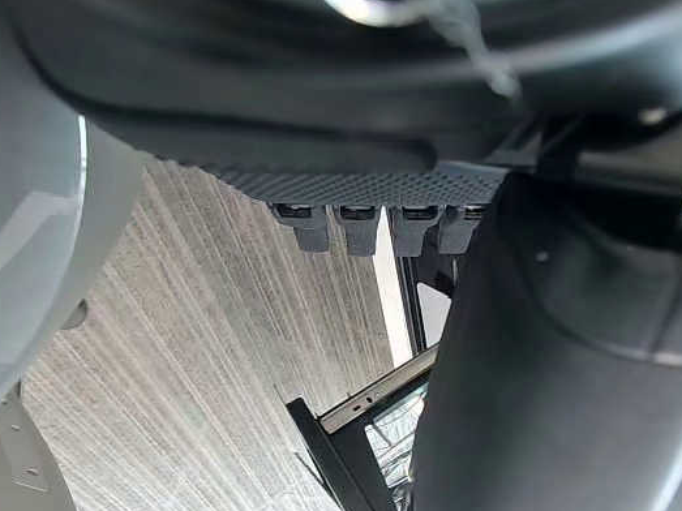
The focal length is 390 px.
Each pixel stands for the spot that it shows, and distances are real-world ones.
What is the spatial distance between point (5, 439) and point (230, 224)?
506 millimetres

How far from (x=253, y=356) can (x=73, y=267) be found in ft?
2.57

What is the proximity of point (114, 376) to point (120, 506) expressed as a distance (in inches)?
13.57

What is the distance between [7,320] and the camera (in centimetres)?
12.1

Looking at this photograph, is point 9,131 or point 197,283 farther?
point 197,283

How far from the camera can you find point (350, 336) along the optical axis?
986 millimetres

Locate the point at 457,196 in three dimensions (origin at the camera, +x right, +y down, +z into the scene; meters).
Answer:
(0.024, -0.012, 0.081)

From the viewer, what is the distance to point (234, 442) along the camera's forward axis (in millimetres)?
933

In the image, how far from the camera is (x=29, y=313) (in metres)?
0.13

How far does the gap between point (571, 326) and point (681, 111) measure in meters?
0.03

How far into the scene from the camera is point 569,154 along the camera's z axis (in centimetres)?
4.5

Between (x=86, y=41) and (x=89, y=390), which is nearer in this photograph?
(x=86, y=41)

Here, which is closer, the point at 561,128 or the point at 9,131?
the point at 561,128

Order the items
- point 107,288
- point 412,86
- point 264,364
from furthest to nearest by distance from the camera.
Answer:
point 264,364 → point 107,288 → point 412,86

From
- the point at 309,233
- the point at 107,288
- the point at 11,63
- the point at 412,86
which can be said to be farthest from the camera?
the point at 107,288

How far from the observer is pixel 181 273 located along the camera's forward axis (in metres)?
0.74

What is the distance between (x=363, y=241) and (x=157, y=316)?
2.343ft

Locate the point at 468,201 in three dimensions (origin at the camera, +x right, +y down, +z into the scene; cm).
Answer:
(2.8, -1.2, 8.3)

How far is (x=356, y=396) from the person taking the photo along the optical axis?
0.43m

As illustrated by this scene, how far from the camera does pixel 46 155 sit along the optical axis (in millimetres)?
105

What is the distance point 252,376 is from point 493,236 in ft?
2.99

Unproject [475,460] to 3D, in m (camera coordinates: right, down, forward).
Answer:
(0.020, 0.030, 0.052)

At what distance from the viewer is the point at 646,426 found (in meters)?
0.04
